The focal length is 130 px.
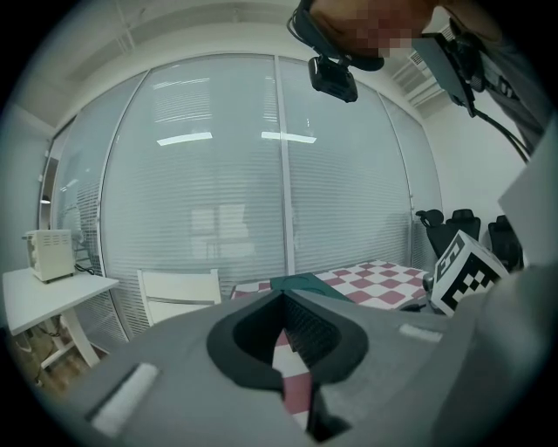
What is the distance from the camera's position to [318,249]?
2.047ft

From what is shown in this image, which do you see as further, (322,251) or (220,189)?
(322,251)

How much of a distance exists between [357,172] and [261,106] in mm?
651

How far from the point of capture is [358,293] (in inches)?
14.02

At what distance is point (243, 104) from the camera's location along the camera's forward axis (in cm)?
54.4

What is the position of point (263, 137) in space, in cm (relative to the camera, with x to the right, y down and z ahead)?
(-8.2, -41.9, 56.7)

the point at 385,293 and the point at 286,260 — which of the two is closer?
the point at 385,293

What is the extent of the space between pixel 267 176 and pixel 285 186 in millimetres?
93

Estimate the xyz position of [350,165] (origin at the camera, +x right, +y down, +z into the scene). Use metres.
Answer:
(0.409, -0.341, 0.675)

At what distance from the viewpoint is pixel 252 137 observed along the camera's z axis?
0.555 m

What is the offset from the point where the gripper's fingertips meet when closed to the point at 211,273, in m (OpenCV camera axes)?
(-0.245, 0.117, 0.293)

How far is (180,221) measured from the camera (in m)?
0.482

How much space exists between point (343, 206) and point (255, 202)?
45.6cm

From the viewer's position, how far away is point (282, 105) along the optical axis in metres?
0.585

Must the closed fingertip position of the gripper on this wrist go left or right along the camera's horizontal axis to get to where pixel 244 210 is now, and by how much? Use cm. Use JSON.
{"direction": "left", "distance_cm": 16.2}

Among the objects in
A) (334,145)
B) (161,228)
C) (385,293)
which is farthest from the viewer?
(334,145)

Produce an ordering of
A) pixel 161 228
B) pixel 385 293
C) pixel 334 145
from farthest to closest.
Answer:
pixel 334 145 > pixel 161 228 > pixel 385 293

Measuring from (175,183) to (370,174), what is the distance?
3.511ft

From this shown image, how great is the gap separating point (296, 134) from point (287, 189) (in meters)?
0.319

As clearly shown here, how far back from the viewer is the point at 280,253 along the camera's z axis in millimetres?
580

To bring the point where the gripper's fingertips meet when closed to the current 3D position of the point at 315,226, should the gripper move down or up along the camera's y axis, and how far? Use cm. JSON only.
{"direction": "up", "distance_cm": 4.1}

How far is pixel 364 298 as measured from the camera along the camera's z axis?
0.327m

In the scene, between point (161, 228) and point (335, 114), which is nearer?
point (161, 228)

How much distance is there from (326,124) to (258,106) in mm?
402

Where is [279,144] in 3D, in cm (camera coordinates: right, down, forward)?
(-0.6, -38.8, 58.4)

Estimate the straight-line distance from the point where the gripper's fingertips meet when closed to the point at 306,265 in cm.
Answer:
53.3

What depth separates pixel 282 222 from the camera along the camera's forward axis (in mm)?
584
